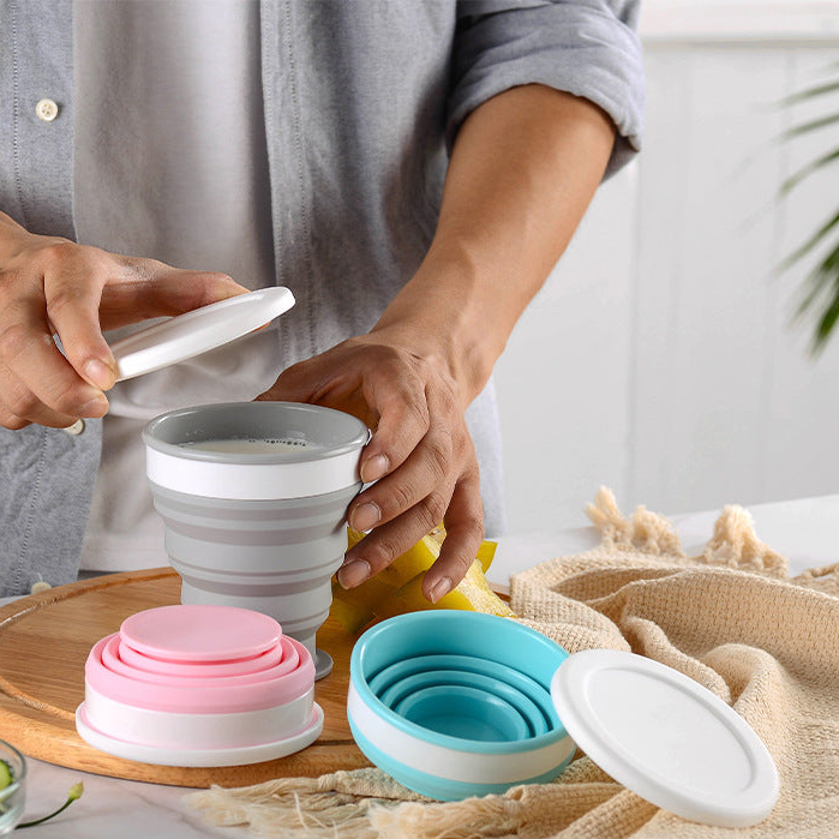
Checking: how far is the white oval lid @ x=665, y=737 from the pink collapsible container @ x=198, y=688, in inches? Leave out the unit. 7.1
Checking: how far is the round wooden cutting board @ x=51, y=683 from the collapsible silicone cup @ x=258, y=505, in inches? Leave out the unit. 5.1
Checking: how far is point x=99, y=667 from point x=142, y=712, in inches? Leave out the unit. 1.1
